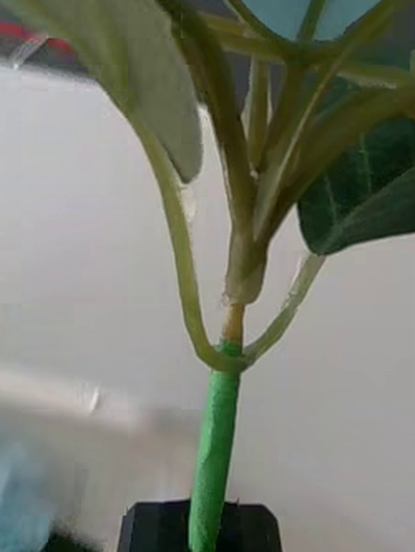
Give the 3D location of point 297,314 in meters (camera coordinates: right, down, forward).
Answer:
(0.064, 0.026, 0.471)

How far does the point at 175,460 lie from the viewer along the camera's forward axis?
449 mm

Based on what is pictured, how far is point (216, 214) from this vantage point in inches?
18.76

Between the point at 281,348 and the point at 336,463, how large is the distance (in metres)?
0.085

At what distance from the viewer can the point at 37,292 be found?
462mm

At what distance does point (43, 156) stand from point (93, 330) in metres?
0.133

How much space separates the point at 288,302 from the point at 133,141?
163 millimetres

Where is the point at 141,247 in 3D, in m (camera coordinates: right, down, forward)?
(-0.047, -0.021, 0.469)

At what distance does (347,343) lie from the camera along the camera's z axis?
1.546 ft

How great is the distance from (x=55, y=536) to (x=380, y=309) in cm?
26.7

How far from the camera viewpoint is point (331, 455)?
0.462 meters

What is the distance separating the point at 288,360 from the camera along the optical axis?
46.7 cm

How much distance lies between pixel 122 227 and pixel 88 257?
0.104 ft

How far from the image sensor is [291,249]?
1.564 ft

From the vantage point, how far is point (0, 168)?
47.0 centimetres

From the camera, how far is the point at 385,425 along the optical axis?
0.467m

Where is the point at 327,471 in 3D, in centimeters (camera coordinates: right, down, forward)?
(8.2, 13.2, 46.1)

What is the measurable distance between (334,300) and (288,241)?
0.177ft
